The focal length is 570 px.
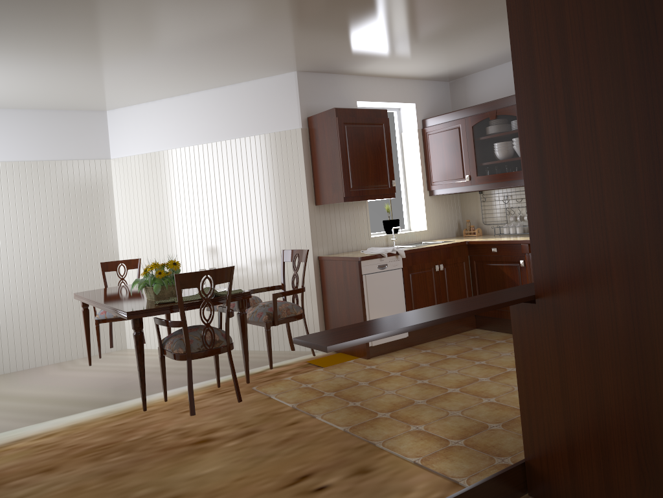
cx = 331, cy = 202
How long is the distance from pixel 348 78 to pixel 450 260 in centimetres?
192

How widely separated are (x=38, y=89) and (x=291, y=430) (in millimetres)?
3546

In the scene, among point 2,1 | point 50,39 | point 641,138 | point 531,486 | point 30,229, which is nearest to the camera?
point 641,138

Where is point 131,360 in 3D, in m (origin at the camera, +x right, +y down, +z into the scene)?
(-1.85, 1.46, 5.29)

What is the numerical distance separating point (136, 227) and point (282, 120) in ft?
6.37

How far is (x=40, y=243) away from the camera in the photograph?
5480mm

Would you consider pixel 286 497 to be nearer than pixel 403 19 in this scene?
Yes

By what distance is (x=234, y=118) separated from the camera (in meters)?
5.29

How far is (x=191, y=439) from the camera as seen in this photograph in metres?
3.19

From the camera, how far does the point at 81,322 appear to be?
564 centimetres

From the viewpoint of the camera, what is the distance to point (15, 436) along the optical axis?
353 centimetres

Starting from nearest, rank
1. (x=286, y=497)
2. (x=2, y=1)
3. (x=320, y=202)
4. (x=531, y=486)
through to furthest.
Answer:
(x=531, y=486), (x=286, y=497), (x=2, y=1), (x=320, y=202)

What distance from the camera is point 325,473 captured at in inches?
103

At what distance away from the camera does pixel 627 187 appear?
1.84 metres

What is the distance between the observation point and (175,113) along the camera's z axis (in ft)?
18.2

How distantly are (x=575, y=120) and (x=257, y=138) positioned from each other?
3.56 metres

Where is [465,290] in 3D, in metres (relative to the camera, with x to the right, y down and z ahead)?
(1.21, 0.79, 5.18)

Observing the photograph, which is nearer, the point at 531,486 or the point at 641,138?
the point at 641,138

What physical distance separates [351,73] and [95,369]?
3520 millimetres

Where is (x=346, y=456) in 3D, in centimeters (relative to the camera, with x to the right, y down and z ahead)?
(7, 123, 279)

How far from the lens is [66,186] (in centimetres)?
564

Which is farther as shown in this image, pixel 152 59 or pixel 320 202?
pixel 320 202

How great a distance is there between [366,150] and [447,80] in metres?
1.69
